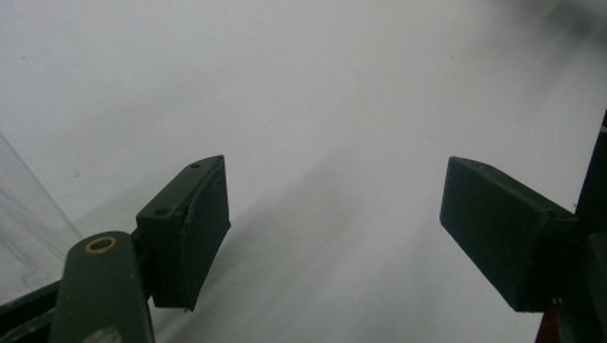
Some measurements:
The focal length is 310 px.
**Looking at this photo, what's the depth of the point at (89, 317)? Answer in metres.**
It's 0.046 metres away.

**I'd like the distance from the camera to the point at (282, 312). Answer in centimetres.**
Estimated at 11.8 centimetres.

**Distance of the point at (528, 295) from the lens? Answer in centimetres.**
Looks like 6.9 centimetres.

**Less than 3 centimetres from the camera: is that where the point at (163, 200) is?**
No.

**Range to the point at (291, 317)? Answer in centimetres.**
About 11.7 centimetres from the camera.

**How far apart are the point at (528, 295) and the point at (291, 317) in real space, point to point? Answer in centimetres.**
Somewhere around 7.8 centimetres.

